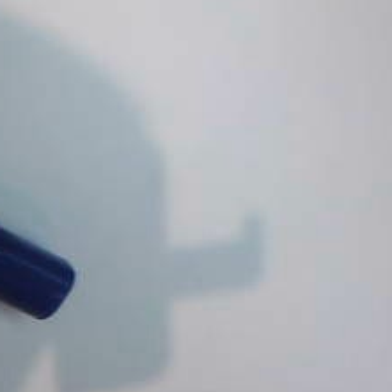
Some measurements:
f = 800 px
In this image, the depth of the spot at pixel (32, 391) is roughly 0.205 m.
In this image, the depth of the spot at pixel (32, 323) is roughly 0.201 m.
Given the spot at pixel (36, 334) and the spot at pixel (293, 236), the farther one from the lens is the spot at pixel (293, 236).
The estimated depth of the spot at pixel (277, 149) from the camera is 0.224 m.
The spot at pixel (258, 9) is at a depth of 0.211 m.
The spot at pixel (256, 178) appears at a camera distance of 0.223 m.
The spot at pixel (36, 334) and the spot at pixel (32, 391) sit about 0.015 m from each other.
